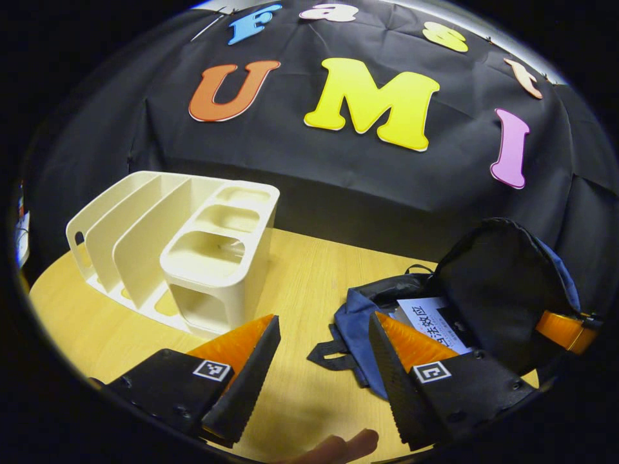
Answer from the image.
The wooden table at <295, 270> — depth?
41 centimetres
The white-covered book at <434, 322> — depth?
24 centimetres
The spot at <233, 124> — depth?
51 centimetres
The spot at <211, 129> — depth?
52 centimetres
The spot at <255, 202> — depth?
32 centimetres
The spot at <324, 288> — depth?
38 centimetres
